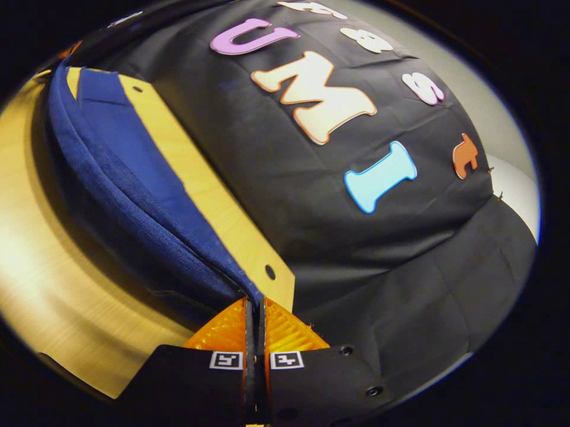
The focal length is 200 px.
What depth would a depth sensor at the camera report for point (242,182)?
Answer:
Looking through the camera, point (242,182) is about 58.3 centimeters away.
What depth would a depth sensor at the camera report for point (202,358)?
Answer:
Looking through the camera, point (202,358) is about 4.6 centimeters away.
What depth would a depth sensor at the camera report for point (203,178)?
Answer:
Looking through the camera, point (203,178) is about 50.2 centimeters away.
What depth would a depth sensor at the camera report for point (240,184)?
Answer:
Looking through the camera, point (240,184) is about 58.9 centimeters away.
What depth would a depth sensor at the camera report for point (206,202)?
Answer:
Looking through the camera, point (206,202) is about 45.5 centimeters away.
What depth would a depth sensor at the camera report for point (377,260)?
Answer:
Looking through the camera, point (377,260) is about 69.5 centimeters away.
